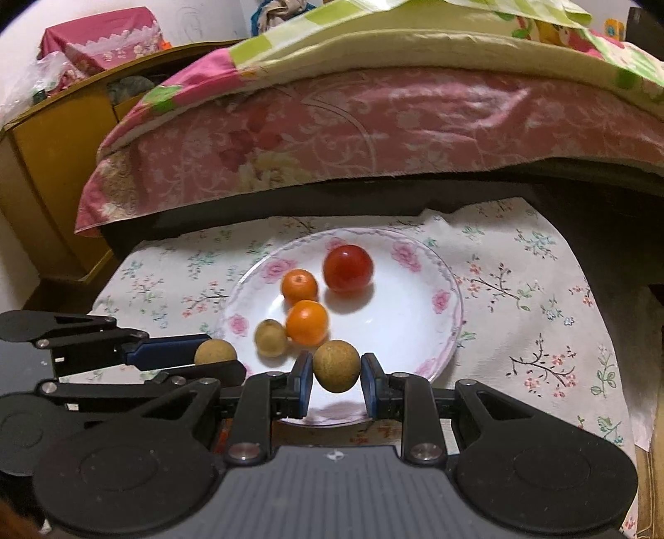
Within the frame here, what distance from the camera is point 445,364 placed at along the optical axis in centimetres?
16.9

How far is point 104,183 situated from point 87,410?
43.8cm

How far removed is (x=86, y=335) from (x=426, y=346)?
0.208 meters

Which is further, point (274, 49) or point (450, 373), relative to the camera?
point (274, 49)

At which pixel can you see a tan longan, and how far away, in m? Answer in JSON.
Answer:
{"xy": [271, 338], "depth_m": 0.218}

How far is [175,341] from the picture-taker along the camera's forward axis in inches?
6.38

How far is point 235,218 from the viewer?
1.227 feet

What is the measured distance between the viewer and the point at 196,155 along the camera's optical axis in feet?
1.073

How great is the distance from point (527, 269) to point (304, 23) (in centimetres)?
35.9

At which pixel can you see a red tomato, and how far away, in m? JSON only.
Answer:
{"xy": [347, 268], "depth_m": 0.238}

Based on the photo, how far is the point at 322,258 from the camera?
284 mm

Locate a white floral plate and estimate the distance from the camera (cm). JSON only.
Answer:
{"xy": [415, 315], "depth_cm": 22.7}

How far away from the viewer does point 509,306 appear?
0.218 metres

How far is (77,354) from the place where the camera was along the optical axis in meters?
0.115

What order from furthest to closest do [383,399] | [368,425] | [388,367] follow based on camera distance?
[388,367] → [368,425] → [383,399]

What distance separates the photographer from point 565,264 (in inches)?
9.04

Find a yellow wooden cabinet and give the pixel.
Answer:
[46,174]

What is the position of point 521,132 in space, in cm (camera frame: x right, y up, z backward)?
(18.4, 15.3, -23.4)

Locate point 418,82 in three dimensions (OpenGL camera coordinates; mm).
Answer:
(83, 203, -248)

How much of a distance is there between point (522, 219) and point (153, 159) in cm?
46.1
